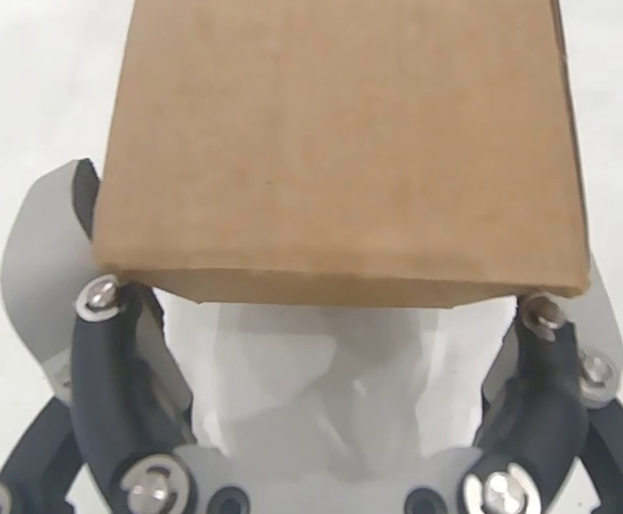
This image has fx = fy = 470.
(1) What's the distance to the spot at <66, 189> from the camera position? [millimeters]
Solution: 99 millimeters from the camera.
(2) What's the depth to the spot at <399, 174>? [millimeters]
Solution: About 86 millimeters.
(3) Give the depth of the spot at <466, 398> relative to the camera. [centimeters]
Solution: Around 15.6 centimeters.
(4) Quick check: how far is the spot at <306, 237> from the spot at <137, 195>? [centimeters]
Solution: Roughly 3.2 centimeters in a straight line.
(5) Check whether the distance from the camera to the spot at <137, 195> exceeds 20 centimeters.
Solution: nope
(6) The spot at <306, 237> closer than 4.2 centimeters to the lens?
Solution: nope
